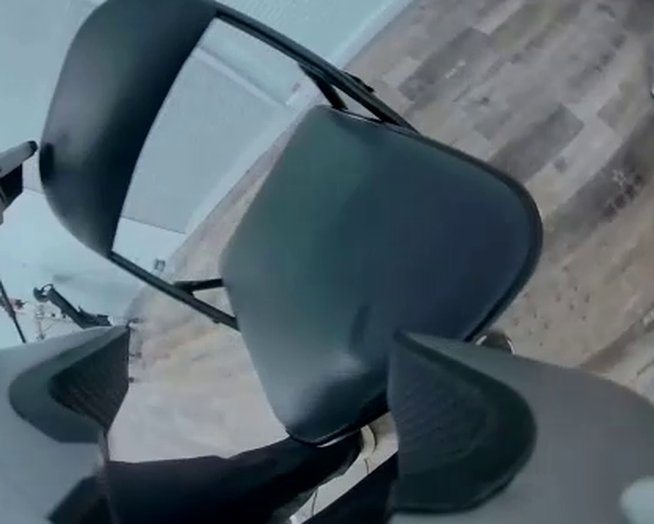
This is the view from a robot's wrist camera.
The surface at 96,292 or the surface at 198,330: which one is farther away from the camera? the surface at 96,292
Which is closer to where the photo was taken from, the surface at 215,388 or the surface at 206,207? the surface at 215,388
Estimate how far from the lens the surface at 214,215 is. 4.5 ft
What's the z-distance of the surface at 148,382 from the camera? 5.1 ft
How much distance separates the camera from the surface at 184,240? 4.9 ft
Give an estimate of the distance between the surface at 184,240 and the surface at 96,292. 4.4 ft
